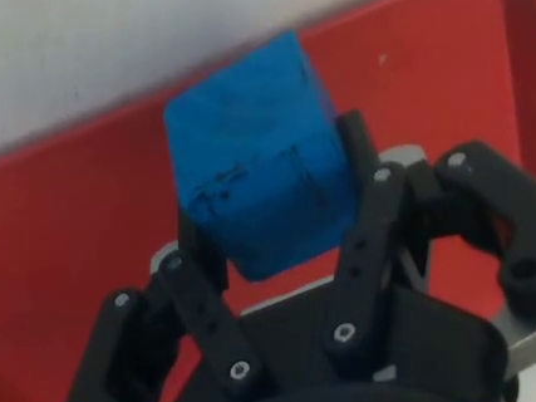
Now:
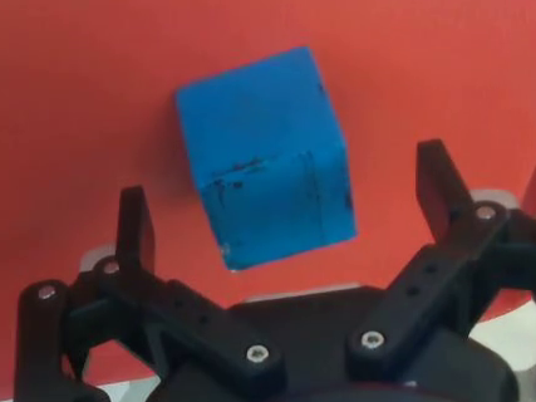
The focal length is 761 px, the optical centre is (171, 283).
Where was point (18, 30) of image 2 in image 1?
[71, 219]
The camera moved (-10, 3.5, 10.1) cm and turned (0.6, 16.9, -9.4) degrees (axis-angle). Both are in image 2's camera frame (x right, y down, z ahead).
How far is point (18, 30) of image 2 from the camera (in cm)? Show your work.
Same point in image 1: (71, 219)
Lens distortion: small
With the camera's turn undone = (71, 219) rotated by (-0.6, -16.9, 9.4) degrees = (-160, 186)
Disparity in x = -160 - 18 = -178 px
Pixels from centre = -160 - 171 = -331 px
Depth = (focal length × move right - pixels from centre × move ahead) / disparity = (761 × (-10) - (-331) × 10.1) / (-178) = (-7610 - (-3343.1)) / (-178) = -4266.9 / (-178) = 24.0 cm
